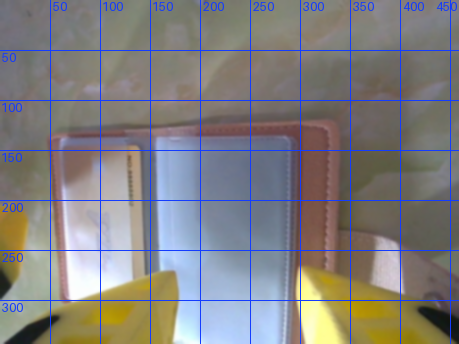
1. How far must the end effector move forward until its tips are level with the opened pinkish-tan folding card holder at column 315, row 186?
2.8 centimeters
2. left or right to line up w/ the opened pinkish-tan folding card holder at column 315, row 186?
right
